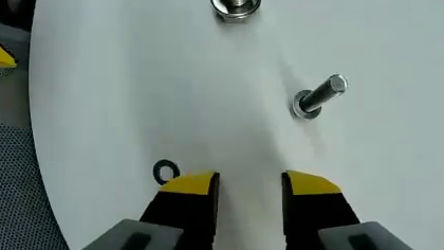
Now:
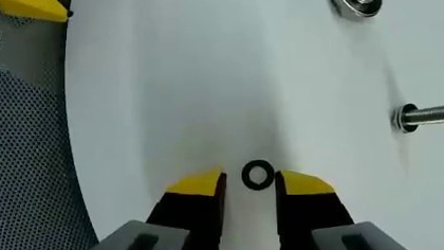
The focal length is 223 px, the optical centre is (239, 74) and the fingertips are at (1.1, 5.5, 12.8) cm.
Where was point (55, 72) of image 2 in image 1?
[24, 111]
